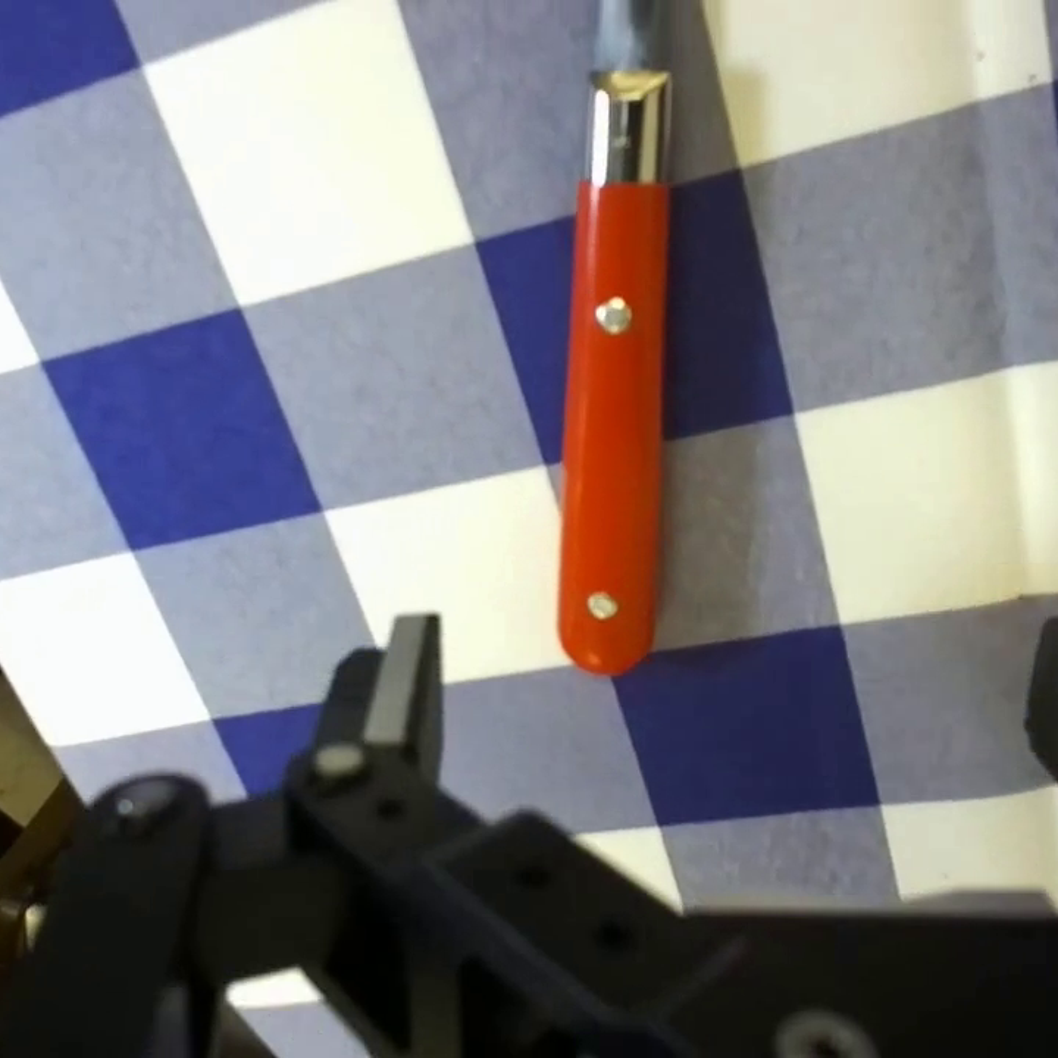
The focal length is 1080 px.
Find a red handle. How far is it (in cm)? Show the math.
Position in the image: (617, 318)
Opposite edges: (564, 427), (659, 430)
Apparent size = sqrt((659 - 564)**2 + (430 - 427)**2) = 95 px
True size ~ 1.6 cm
Distance = focal length * true size / apparent size = 1080 * 1.6 / 95 = 18.2 cm
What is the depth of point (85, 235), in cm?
19.1
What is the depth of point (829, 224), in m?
0.168
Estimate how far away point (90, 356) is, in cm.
20.2
